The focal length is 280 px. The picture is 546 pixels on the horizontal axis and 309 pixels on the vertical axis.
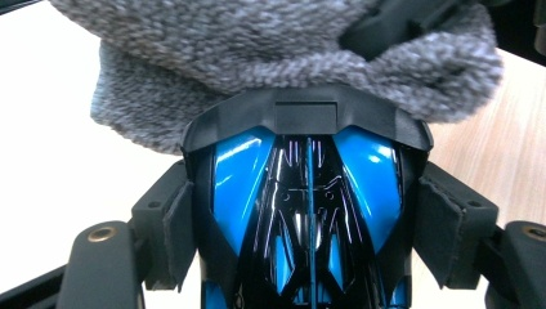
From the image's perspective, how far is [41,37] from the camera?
0.28 metres

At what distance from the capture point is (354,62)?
83mm

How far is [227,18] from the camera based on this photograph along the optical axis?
0.262 feet

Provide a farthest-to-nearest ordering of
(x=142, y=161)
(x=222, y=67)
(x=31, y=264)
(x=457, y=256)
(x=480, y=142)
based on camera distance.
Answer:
(x=480, y=142)
(x=142, y=161)
(x=31, y=264)
(x=222, y=67)
(x=457, y=256)

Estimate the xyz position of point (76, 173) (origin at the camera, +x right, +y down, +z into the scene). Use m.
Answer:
(-0.142, 0.013, 0.200)

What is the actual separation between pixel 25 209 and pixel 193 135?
180 mm

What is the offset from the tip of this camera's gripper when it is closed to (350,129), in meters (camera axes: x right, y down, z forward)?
(0.012, -0.014, -0.036)

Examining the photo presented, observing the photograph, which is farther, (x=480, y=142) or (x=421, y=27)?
(x=480, y=142)

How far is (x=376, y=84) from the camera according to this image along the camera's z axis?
0.278 feet

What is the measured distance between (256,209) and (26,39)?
1.100 feet

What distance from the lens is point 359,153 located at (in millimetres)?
77

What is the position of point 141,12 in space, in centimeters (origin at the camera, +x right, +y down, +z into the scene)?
(-3.7, -4.0, 7.8)

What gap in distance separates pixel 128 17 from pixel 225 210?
0.201 feet

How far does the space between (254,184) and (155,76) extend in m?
0.06

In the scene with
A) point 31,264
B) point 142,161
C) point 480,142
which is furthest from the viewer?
point 480,142

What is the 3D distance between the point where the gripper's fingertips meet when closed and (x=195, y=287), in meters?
0.11

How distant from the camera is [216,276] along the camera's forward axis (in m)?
0.08

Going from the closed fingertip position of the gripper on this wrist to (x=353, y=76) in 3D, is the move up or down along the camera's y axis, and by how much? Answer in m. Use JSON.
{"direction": "up", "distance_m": 0.031}

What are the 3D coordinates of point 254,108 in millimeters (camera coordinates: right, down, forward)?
(-5, -13, 77)

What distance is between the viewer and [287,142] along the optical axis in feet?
0.26

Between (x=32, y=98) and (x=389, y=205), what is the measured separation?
289 millimetres

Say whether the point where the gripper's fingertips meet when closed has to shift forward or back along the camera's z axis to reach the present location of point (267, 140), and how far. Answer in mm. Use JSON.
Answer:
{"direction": "back", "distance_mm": 36}

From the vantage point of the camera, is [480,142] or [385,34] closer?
[385,34]

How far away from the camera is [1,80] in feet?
0.79

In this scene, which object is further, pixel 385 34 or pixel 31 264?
pixel 31 264

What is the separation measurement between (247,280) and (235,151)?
1.38 inches

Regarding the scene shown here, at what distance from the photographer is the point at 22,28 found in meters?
0.28
